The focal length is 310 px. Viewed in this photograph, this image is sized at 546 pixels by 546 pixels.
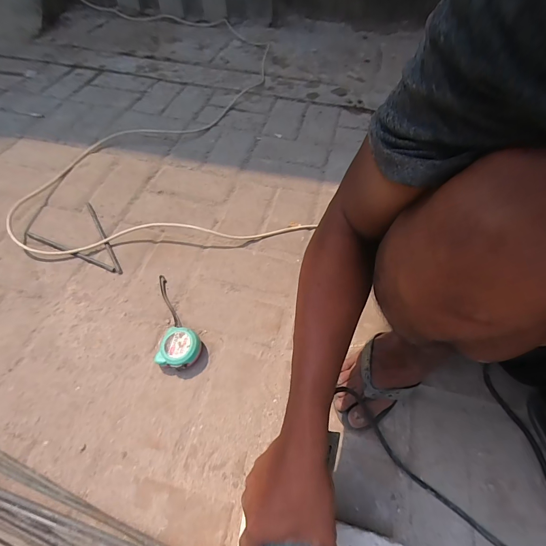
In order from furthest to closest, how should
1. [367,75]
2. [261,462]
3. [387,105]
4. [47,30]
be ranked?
[47,30], [367,75], [261,462], [387,105]

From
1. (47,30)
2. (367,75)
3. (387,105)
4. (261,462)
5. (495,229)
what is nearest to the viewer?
(495,229)

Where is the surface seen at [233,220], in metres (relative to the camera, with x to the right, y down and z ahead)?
(-0.091, -0.121, 0.706)

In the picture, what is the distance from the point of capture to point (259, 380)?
515 millimetres

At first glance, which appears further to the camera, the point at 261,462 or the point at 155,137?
the point at 155,137

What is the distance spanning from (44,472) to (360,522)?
0.44m

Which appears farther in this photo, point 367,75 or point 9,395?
point 367,75

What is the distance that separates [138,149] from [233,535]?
90.4cm

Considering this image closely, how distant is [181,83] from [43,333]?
3.206 ft

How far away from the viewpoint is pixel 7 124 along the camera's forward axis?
100.0 cm

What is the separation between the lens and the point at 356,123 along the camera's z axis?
95.9 cm

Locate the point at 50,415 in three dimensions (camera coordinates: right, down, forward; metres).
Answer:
(-0.351, 0.224, 0.486)

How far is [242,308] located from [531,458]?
512mm

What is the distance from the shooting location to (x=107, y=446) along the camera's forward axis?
1.519 feet

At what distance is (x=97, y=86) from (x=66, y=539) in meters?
1.33

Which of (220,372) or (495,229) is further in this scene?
(220,372)

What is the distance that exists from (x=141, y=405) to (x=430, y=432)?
455mm

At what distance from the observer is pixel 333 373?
1.006 ft

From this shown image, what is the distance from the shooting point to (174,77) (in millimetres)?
1163

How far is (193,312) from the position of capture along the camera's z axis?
586mm

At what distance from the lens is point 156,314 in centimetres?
58.1

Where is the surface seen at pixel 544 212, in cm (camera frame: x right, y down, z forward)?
(12.1, -2.7, 13.8)

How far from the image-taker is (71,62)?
1312 mm
